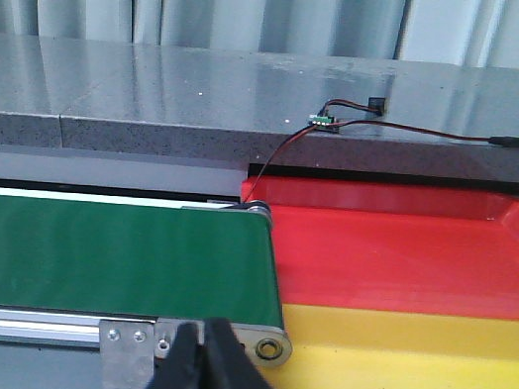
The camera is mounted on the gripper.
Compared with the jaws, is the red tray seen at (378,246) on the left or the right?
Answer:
right
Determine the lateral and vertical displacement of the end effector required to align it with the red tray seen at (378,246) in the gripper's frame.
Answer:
right by 18.3 cm, down by 12.9 cm
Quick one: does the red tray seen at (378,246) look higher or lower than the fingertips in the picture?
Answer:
higher
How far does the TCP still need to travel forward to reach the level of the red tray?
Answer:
37.6 cm
